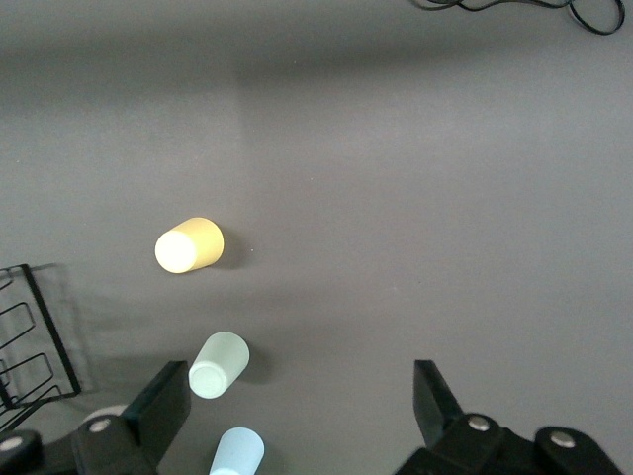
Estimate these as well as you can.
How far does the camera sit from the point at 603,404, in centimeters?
about 58.0 centimeters
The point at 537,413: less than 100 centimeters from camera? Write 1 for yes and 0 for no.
1
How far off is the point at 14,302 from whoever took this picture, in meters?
about 0.623 meters
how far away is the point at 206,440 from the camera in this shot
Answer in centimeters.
about 64.0 centimeters
